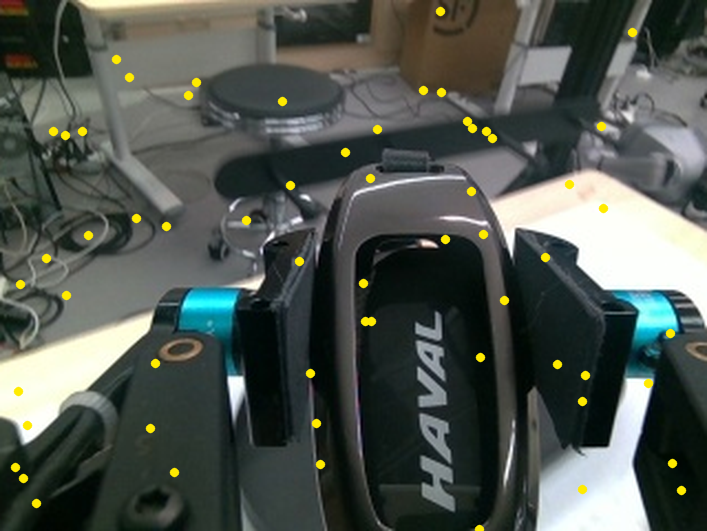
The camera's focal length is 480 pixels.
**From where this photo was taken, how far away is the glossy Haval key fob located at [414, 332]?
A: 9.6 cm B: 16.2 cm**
A

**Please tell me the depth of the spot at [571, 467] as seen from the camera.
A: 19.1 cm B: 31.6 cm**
B

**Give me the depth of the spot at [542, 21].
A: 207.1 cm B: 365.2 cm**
A

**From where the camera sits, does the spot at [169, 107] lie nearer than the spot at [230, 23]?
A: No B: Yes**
A

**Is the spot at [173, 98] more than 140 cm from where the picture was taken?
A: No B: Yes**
B

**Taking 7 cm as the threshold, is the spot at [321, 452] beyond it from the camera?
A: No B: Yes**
B

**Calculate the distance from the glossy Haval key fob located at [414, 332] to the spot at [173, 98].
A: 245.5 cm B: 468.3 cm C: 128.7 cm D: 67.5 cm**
A

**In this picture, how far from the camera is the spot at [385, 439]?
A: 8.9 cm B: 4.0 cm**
A

